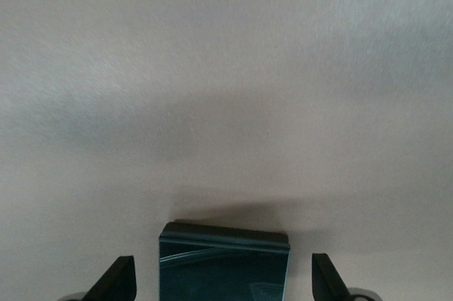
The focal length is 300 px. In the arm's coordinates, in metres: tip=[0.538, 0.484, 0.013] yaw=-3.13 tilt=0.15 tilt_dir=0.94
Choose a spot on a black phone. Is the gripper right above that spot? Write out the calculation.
Black phone: pixel (224, 285)
Spot straight below the gripper: (223, 260)
Error right in the picture ≈ 0.001 m
Error up in the picture ≈ -0.011 m
Picture right, in the arm's axes = (cos(yaw), sin(yaw)) = (cos(-3.13), sin(-3.13)) = (-1.000, -0.012)
Picture up, in the arm's axes = (-sin(yaw), cos(yaw)) = (0.012, -1.000)
Move = error right × picture right + error up × picture up = 0.001 × (-1.000, -0.012) + (-0.011) × (0.012, -1.000) = (-0.001, 0.011) m
Target = tip + move = (0.538, 0.484) + (-0.001, 0.011) = (0.537, 0.495) m
Length of the move = √((-0.001)² + 0.011²) = 0.011 m
Lined up (within 0.02 m)? 0.011 < 0.02, so yes
